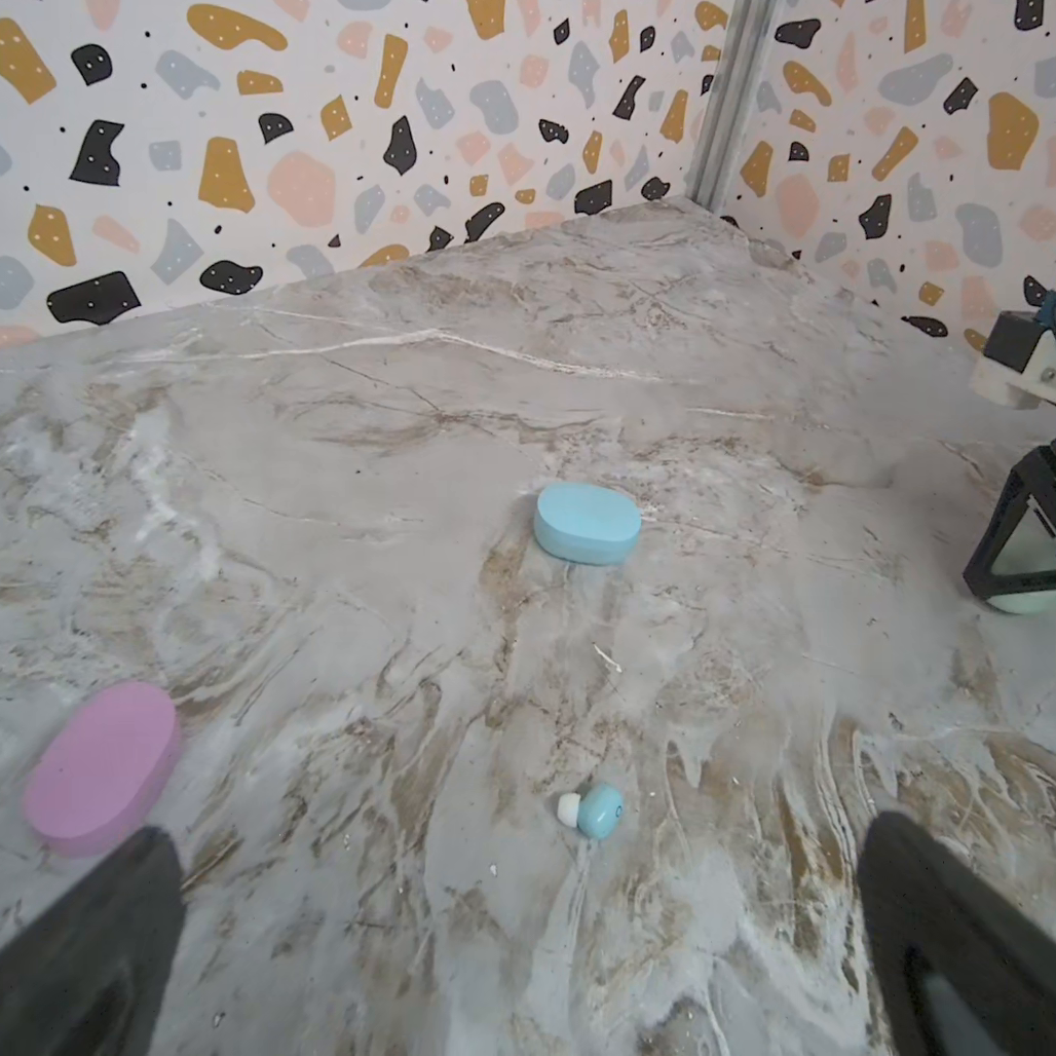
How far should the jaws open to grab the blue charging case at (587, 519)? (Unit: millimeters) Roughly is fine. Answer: about 57 millimeters
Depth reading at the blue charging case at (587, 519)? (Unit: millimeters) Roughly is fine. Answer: about 381 millimeters
